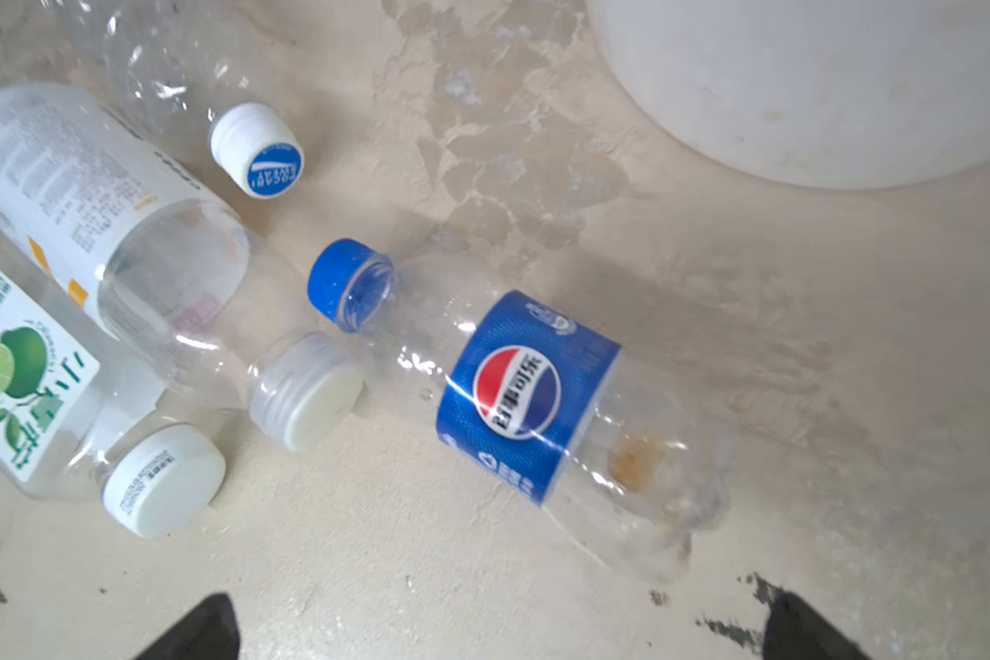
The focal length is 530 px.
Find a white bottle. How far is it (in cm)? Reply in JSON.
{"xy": [129, 234], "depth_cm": 19.3}
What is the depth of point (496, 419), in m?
0.16
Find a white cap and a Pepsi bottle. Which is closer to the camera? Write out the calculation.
White cap: at (166, 477), depth: about 20.0 cm
Pepsi bottle: at (571, 418), depth: about 15.7 cm
Depths: 15.7 < 20.0
Closer to the camera: Pepsi bottle
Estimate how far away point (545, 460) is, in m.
0.16
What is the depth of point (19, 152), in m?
0.20
